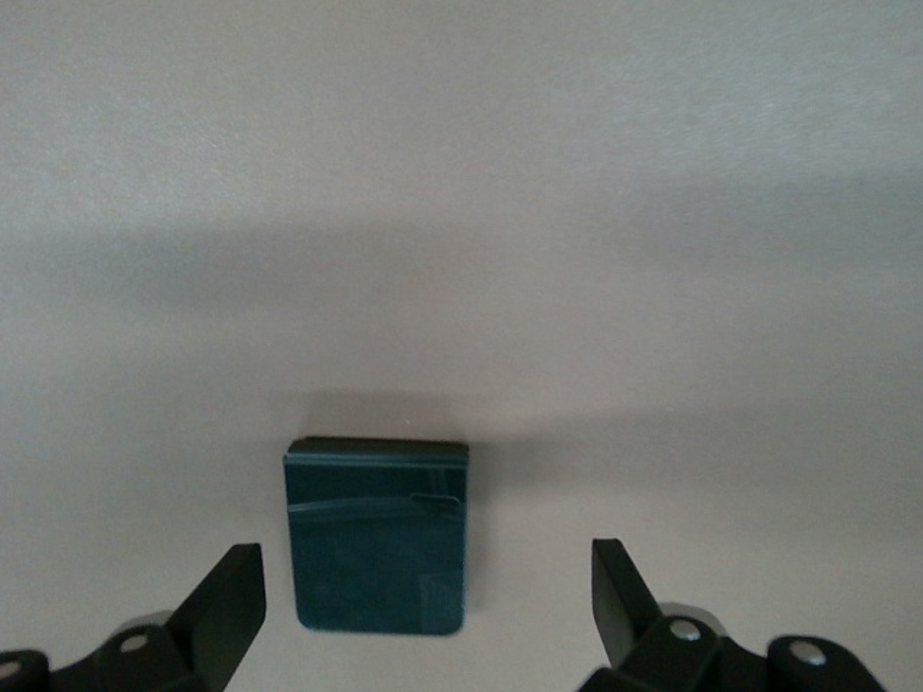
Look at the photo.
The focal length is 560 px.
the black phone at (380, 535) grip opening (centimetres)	6.7
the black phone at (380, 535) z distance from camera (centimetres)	21.4
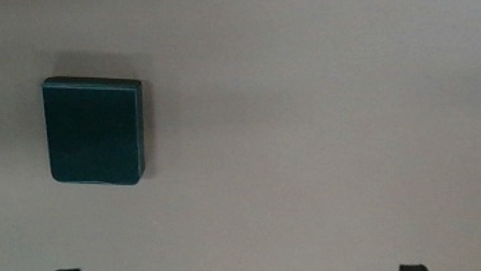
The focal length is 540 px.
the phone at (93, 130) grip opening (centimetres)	7.3
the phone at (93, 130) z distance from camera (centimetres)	40.2
